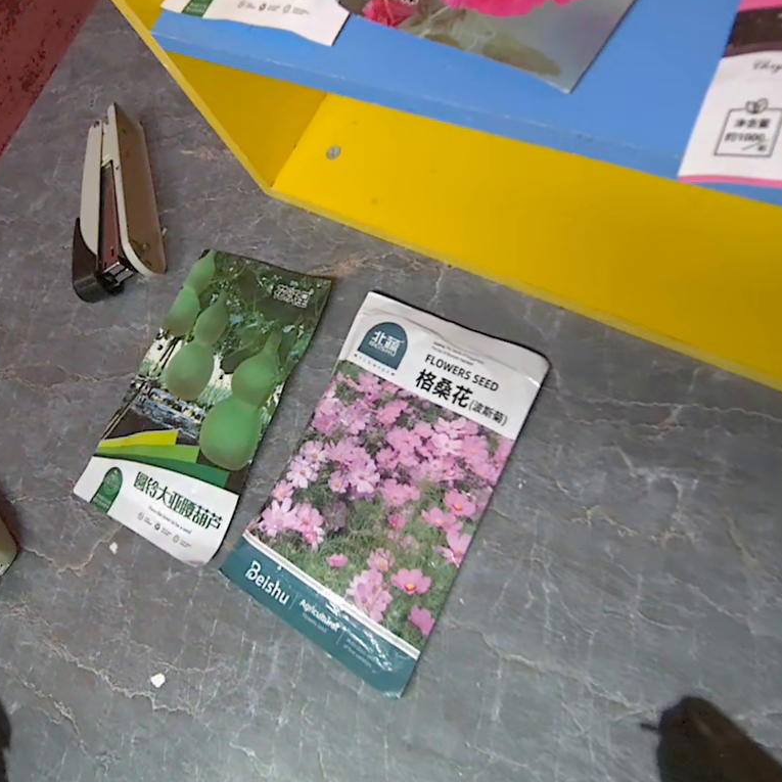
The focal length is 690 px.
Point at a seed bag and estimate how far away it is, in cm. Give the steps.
Pixel: (348, 554)
Edge pixels: (309, 636), (453, 324)
Size in the image = √((453 − 309)² + (636 − 324)²) = 344 px
Physical size ≈ 16.8 cm
Distance = focal length × physical size ÷ size in the image = 690 × 16.8 ÷ 344 = 33.7 cm
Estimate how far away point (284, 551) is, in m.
0.363
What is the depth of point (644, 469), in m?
0.313
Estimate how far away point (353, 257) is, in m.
0.426
